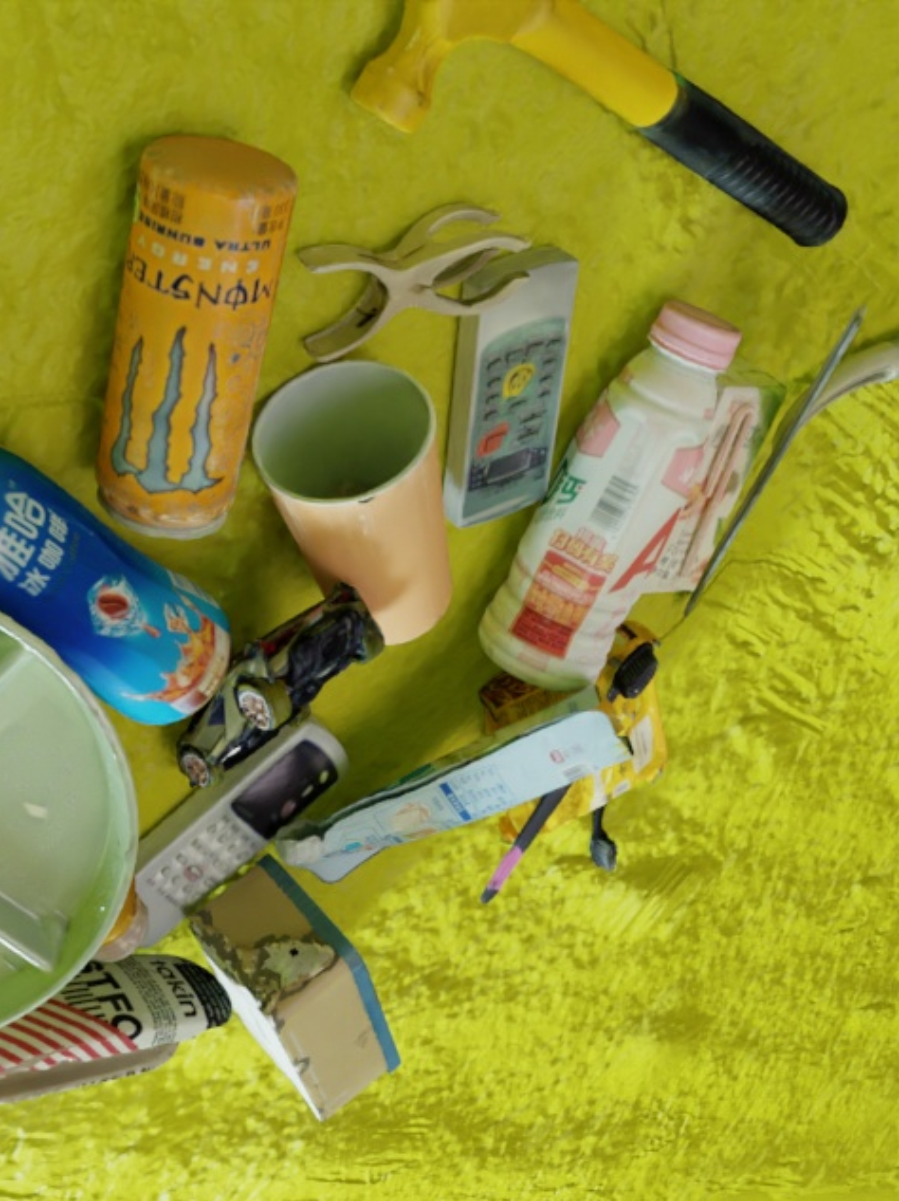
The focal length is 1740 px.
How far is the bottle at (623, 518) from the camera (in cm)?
86.7
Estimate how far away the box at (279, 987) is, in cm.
95.2
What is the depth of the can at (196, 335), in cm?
66.6
